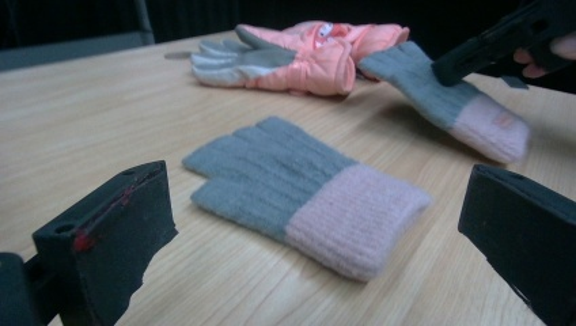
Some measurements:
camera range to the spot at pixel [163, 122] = 27.6 centimetres
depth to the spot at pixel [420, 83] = 25.4 centimetres
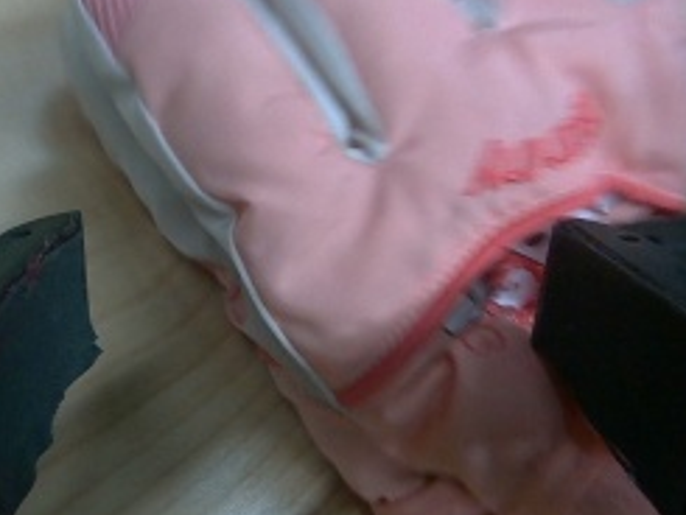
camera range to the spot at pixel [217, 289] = 13.2 centimetres
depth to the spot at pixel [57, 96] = 12.7 centimetres
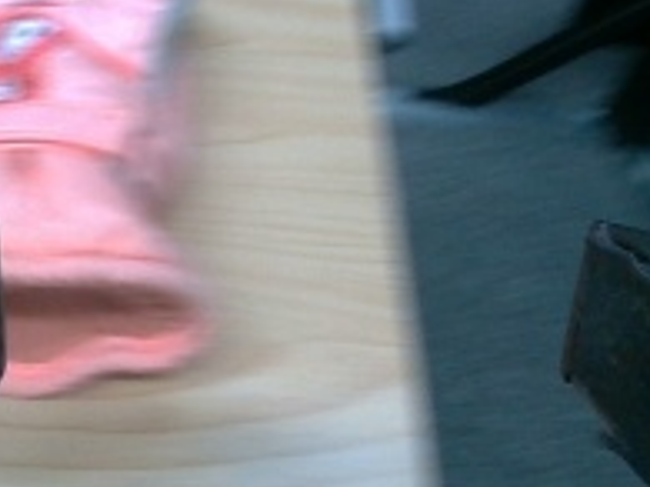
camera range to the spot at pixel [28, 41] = 21.6 centimetres
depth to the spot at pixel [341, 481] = 19.8 centimetres
